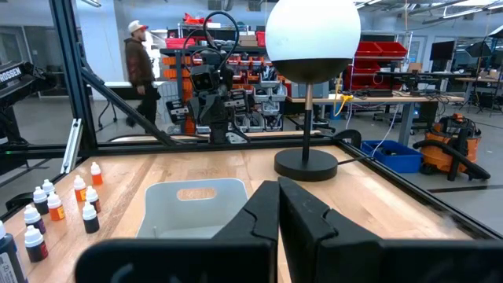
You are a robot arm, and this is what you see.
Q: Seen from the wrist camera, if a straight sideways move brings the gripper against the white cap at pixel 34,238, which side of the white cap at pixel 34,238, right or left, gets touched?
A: Right.
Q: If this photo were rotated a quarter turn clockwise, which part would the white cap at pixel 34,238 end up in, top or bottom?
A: Top.
